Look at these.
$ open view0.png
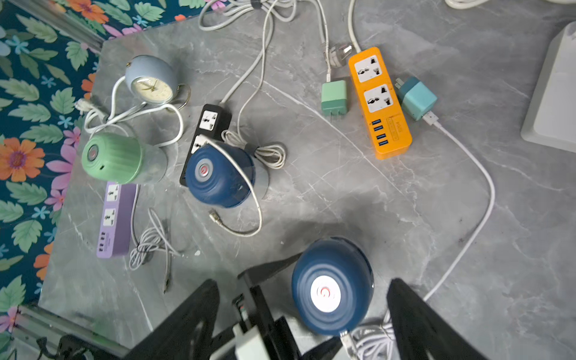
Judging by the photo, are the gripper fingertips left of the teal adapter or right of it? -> left
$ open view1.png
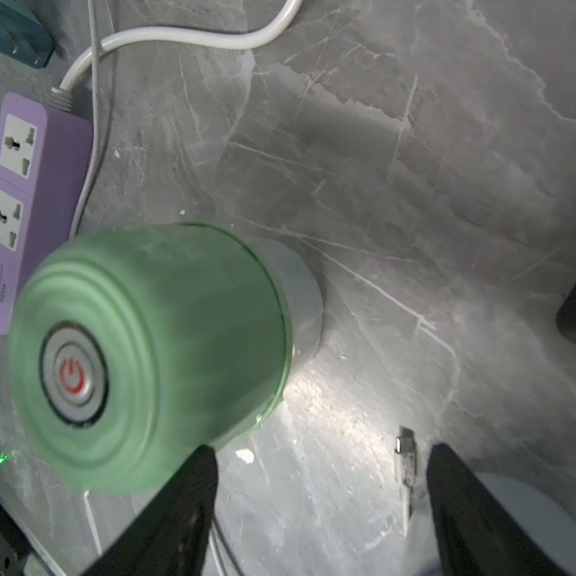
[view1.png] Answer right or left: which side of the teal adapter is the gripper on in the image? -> right
